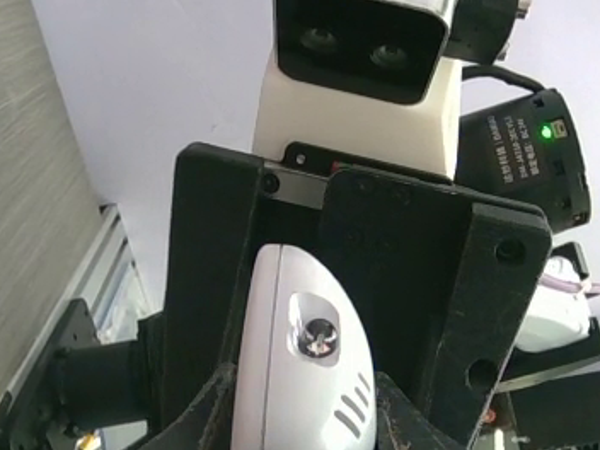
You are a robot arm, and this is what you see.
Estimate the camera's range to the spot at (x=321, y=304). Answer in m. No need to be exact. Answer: 0.09 metres from the camera.
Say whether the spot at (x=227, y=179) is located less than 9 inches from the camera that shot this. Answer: Yes
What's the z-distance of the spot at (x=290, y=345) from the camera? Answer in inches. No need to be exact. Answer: Roughly 3 inches from the viewpoint.
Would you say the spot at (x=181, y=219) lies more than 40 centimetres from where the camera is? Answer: No
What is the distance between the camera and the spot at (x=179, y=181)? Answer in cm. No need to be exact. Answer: It's roughly 17 centimetres from the lens.
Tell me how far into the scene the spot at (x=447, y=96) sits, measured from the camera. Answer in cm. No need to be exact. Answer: It's roughly 19 centimetres from the lens.
